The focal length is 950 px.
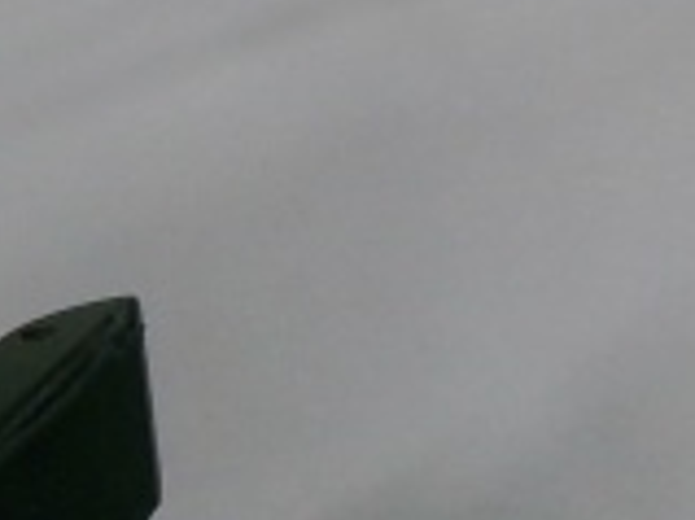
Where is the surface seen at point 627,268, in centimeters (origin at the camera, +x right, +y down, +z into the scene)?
(5.1, 0.2, 16.6)

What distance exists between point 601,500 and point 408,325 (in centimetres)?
4.3

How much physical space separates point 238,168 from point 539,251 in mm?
58

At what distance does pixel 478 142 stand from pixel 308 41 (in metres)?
0.04

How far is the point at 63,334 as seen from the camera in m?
0.09

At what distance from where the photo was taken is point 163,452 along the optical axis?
0.15 metres

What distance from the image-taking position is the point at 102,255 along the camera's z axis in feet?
0.56

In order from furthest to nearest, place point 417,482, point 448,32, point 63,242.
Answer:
point 448,32, point 63,242, point 417,482

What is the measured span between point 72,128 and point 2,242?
0.093 feet

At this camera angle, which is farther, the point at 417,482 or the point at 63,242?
the point at 63,242

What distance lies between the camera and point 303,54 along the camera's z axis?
20.1cm

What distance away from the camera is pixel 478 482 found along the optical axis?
0.14 m

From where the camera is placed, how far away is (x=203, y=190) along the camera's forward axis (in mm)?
178

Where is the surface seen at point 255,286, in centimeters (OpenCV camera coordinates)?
(-1.5, 0.4, 16.5)

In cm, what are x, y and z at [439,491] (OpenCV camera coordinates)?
(1.4, 3.5, 14.1)

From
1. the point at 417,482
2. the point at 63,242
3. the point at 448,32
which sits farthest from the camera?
the point at 448,32

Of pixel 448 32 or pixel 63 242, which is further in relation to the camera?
pixel 448 32

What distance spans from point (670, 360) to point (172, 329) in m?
0.08

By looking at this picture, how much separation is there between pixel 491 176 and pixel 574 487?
0.06 m

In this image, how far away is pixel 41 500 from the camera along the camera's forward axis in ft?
0.24

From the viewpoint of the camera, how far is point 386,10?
210 millimetres

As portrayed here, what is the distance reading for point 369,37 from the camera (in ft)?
0.67

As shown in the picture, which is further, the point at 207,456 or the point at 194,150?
the point at 194,150
